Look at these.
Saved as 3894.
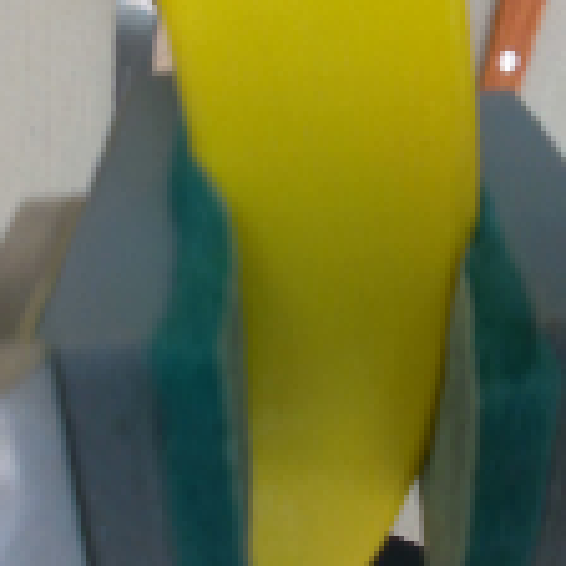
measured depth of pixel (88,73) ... 25.6 centimetres.
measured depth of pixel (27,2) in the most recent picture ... 24.7 centimetres.
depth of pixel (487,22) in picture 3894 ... 26.7 centimetres.
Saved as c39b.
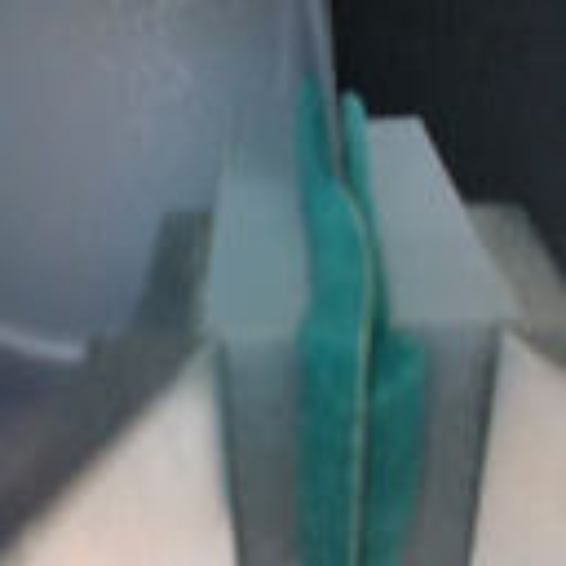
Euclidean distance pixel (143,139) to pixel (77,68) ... 1.6 centimetres.
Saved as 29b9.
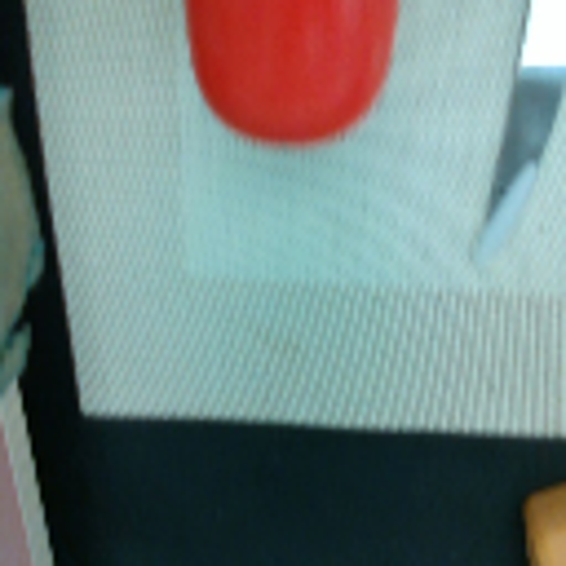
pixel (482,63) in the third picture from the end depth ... 27.0 centimetres.
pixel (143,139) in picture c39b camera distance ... 10.8 centimetres.
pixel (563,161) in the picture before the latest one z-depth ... 10.9 centimetres.
